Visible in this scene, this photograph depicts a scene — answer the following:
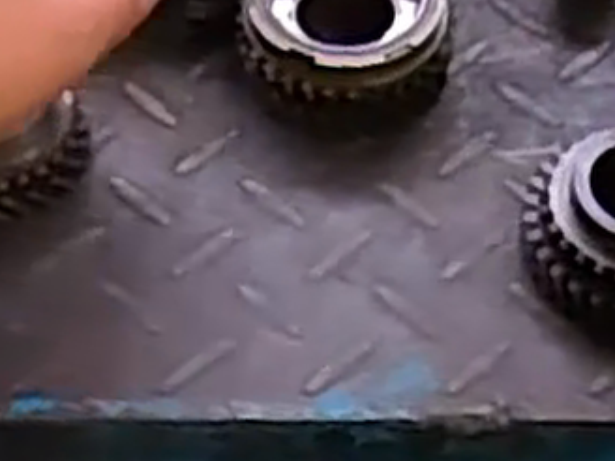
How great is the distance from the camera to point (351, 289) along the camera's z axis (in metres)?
0.424

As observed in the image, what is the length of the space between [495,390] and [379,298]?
0.044m

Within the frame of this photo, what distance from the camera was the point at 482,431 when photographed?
0.401 meters

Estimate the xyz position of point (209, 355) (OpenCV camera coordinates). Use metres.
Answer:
(-0.027, 0.035, 0.410)

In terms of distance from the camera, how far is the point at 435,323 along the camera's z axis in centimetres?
41.8

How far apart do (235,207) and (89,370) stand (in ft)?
0.221

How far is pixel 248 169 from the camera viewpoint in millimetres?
452

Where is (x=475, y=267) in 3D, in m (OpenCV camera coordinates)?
(0.049, 0.011, 0.430)

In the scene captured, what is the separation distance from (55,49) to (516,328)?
0.152 meters

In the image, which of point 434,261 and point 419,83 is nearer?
point 434,261

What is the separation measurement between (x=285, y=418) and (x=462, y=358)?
0.172 ft

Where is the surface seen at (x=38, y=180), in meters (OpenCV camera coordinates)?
(-0.080, -0.015, 0.442)

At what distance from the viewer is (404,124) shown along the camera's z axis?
1.525 ft

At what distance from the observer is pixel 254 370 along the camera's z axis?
16.09 inches

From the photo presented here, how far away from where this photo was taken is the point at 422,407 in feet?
1.321

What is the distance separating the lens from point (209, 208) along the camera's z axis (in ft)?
1.459

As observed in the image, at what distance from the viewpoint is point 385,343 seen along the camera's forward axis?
0.414m

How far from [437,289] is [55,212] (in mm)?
117

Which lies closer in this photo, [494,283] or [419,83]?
[494,283]

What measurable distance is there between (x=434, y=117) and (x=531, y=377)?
0.327ft
